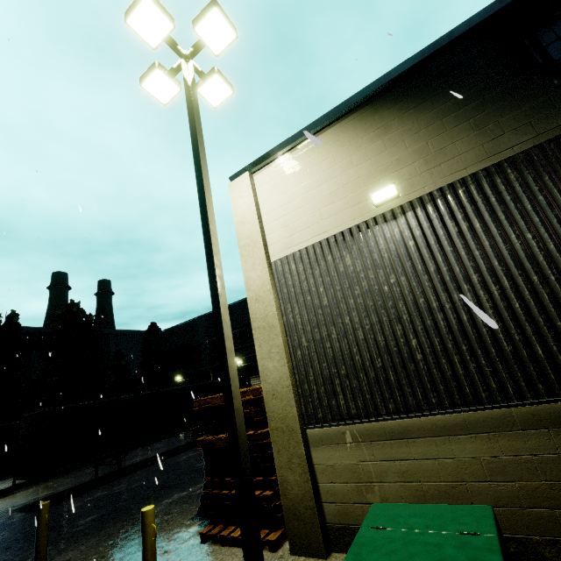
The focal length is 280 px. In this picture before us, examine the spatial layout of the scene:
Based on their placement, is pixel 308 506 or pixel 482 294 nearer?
pixel 482 294

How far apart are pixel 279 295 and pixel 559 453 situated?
4793 mm

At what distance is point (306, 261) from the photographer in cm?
596

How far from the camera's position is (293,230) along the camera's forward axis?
6277 mm

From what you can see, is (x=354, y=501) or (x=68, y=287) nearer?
(x=354, y=501)

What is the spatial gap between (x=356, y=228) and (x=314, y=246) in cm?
93

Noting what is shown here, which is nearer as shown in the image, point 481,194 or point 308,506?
point 481,194

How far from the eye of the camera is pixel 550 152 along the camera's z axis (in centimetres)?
413

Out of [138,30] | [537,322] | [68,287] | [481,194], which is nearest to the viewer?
[537,322]

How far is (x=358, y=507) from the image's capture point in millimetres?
4625

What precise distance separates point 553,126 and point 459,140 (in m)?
1.18

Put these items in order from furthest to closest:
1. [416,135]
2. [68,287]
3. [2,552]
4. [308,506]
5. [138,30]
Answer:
[68,287]
[2,552]
[138,30]
[416,135]
[308,506]

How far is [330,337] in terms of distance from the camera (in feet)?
17.7

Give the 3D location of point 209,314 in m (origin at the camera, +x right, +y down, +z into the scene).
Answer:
(-6.91, 3.30, 27.47)

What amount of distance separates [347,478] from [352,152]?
6134 millimetres

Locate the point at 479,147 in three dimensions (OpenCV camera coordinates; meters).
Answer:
(3.29, -2.19, 4.63)

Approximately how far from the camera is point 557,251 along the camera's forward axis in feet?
12.8

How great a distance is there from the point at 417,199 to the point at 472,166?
0.92 m

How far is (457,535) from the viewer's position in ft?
9.11

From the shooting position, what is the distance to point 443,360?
4.37 metres

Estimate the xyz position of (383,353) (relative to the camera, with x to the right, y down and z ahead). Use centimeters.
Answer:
(178, 126, 484)

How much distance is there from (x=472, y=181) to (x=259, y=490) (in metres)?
7.04

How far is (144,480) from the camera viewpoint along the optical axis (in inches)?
466
